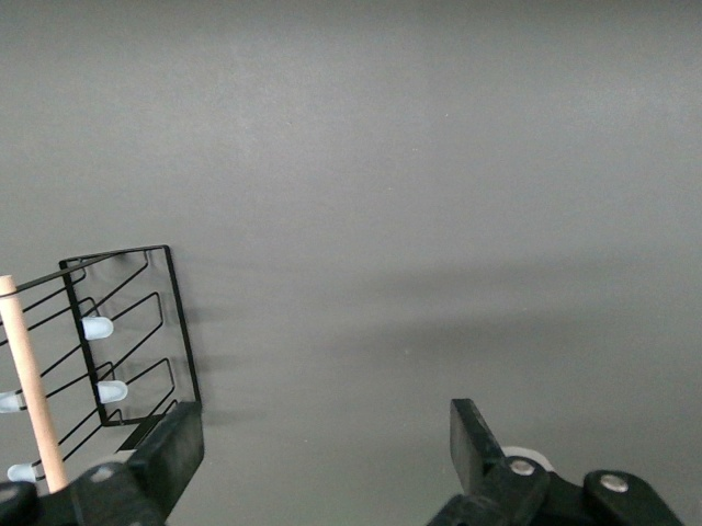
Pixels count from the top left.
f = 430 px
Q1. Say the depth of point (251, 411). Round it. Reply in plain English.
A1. Maybe 56cm.

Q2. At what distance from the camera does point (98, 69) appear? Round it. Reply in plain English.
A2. Point (98, 69) sits about 48cm away.

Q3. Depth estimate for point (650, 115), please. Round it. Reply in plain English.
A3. Roughly 49cm from the viewpoint.

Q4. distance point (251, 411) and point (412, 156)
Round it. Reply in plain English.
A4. About 39cm.

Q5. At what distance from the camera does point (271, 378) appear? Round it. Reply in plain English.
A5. Close to 55cm.

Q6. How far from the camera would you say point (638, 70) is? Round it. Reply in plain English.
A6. Close to 48cm.

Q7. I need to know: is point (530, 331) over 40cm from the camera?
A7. Yes.

